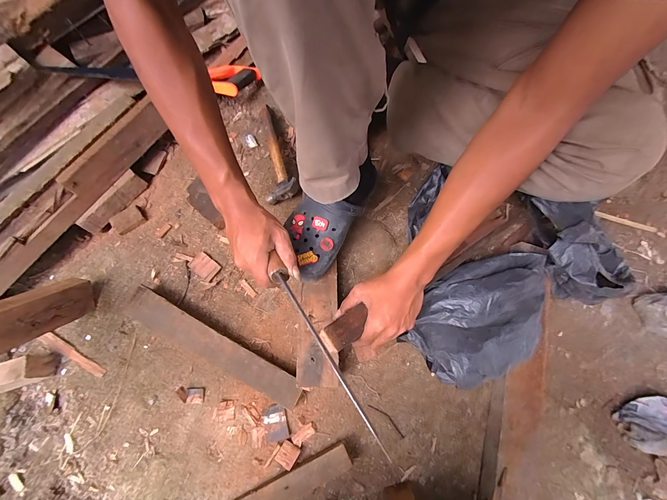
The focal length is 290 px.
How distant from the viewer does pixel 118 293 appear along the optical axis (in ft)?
1.86

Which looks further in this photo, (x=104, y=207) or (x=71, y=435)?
(x=104, y=207)

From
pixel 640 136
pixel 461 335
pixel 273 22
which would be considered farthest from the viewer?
pixel 461 335

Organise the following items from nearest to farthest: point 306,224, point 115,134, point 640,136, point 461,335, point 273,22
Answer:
1. point 273,22
2. point 640,136
3. point 461,335
4. point 306,224
5. point 115,134

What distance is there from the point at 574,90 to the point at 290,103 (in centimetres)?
24.7

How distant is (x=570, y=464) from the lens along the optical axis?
449mm

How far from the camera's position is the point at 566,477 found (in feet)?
1.46

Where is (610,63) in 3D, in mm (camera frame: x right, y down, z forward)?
(218, -147, 232)

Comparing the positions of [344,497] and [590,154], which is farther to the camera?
[344,497]

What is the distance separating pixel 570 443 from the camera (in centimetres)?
45.8

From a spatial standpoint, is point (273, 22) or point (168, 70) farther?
point (168, 70)

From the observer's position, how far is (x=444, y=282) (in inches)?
19.47

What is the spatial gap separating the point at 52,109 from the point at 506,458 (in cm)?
105.3

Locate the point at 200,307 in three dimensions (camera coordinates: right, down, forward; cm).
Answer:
(-24.7, 10.7, 54.8)

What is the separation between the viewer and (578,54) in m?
0.24

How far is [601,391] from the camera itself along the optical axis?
483 millimetres

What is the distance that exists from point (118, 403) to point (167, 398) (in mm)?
86

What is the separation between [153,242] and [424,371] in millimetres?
574

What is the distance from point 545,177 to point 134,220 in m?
0.71

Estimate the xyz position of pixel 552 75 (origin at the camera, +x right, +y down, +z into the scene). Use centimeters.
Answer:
(19.4, -15.4, 26.0)

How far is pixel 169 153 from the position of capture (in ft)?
2.20

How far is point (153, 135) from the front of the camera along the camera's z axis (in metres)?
0.64

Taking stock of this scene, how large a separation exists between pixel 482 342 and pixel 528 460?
186mm
